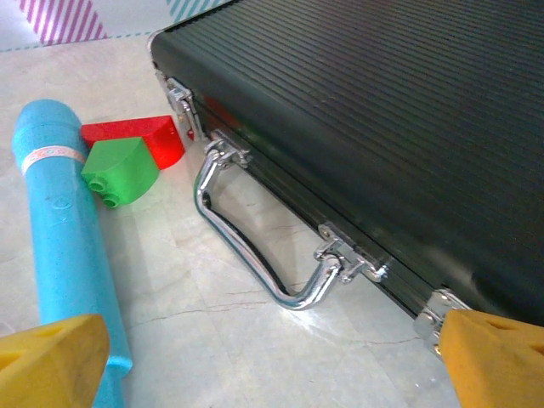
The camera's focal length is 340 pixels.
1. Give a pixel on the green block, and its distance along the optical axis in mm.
<119, 170>, 200 mm
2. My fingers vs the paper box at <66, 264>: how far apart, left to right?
I don't see any paper box in this image.
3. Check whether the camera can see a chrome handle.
Yes
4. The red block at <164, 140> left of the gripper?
Yes
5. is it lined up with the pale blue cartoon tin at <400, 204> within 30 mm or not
There isn't a pale blue cartoon tin in this view.
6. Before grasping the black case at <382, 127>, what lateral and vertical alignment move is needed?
Go 46 mm to the right and 40 mm up.
